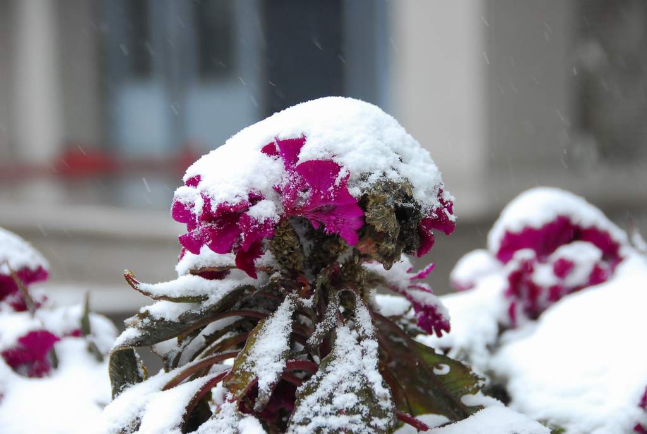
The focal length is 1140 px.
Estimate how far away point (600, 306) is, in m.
0.54
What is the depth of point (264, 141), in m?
0.42
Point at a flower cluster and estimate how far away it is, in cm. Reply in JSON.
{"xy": [545, 251], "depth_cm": 61.7}
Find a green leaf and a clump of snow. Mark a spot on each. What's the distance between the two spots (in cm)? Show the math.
Green leaf: at (171, 327), depth ≈ 42.5 cm
Clump of snow: at (325, 139), depth ≈ 40.7 cm
Gap across the image ≈ 8.9 cm
Depth gap = 42.5 − 40.7 = 1.8 cm
Distance = √(gap across the image² + depth gap²) = √(8.9² + 1.8²) = 9.1 cm
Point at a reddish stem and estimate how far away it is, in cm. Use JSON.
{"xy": [198, 368], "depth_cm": 42.7}
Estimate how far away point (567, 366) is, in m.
0.51
